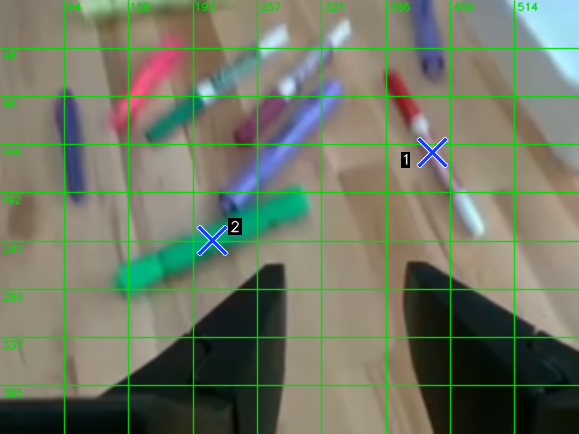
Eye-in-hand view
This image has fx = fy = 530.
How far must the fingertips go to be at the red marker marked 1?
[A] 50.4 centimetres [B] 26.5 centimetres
B
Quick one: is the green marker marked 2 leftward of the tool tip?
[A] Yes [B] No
A
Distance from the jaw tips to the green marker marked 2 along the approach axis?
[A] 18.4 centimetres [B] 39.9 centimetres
A
